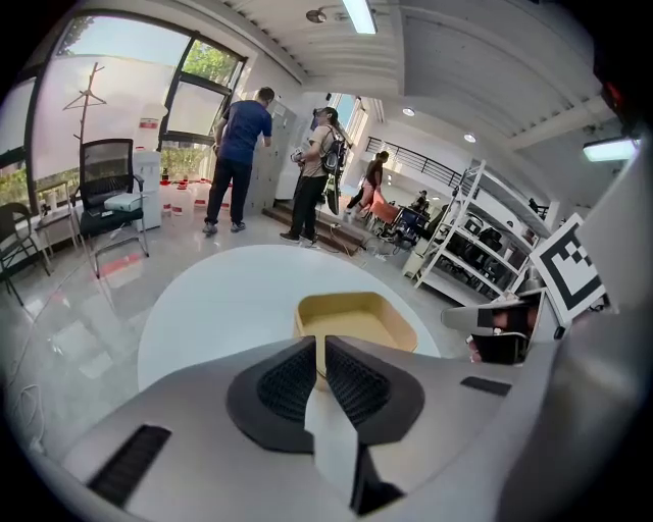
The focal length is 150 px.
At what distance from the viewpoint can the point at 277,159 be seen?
2.201 meters

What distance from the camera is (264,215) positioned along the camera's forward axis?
246.7 centimetres

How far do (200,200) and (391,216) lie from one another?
3412 millimetres

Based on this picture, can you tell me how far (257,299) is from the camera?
0.757ft

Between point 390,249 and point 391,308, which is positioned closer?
point 391,308

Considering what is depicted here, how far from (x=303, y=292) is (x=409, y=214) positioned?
417.8 cm

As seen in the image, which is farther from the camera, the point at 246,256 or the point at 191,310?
the point at 246,256

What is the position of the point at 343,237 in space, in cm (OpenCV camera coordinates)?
(32.6, -44.4, 245.1)

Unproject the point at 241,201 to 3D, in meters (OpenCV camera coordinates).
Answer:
(-0.949, -0.732, 1.583)

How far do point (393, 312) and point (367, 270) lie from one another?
181.8cm

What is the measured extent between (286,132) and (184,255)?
7.765ft

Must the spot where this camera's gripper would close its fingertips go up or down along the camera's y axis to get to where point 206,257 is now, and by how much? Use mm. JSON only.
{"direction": "up", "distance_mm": 115}

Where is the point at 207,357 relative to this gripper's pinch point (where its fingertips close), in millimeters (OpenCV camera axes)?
(-135, 50, 20)

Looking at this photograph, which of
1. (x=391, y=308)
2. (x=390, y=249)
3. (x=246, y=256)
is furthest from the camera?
(x=390, y=249)

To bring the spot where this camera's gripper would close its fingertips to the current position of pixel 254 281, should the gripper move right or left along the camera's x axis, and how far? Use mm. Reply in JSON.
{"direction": "left", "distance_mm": 132}

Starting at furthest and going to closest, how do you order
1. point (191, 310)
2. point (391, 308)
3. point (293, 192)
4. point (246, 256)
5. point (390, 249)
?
1. point (293, 192)
2. point (390, 249)
3. point (246, 256)
4. point (391, 308)
5. point (191, 310)

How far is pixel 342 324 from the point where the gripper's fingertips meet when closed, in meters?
0.119

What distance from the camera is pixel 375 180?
2.871 m

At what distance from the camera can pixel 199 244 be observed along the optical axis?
1264 mm

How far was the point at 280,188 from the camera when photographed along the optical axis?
2651 millimetres

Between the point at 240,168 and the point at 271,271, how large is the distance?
1.614m

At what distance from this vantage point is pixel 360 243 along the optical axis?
249.7cm

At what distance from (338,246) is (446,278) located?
6.607 feet

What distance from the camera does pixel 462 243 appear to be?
2440 millimetres

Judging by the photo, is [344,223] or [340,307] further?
[344,223]

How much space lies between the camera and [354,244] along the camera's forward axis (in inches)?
95.11

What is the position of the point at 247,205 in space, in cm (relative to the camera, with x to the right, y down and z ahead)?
(-117.6, -91.6, 215.4)
